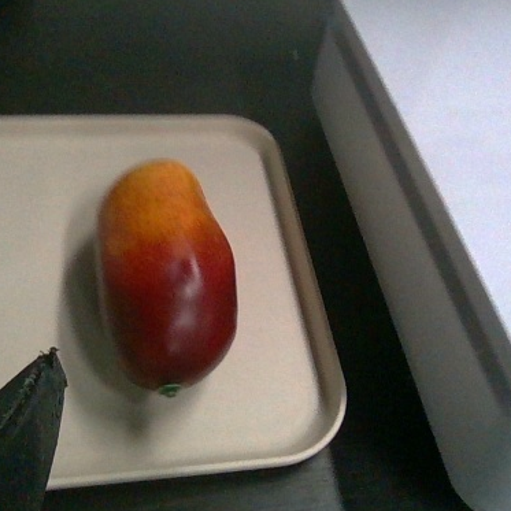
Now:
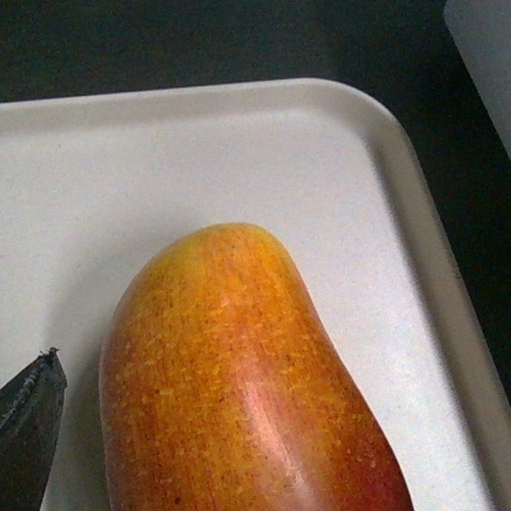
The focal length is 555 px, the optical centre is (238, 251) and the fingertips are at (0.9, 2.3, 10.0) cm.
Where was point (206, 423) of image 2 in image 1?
[148, 237]
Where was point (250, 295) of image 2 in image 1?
[175, 187]
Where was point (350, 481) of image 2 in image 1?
[211, 263]
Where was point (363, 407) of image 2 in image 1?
[224, 238]
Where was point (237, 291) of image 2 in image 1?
[169, 185]
